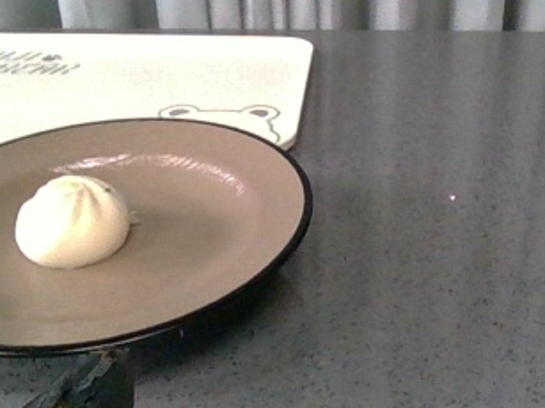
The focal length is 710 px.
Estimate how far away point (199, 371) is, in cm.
33.1
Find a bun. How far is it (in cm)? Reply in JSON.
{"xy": [75, 222], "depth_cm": 35.9}
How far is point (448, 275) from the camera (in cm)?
40.0
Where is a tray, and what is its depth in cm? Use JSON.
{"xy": [64, 78], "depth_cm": 66.4}
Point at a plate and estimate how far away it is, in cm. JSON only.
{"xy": [206, 222], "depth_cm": 40.7}
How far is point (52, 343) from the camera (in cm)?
28.5
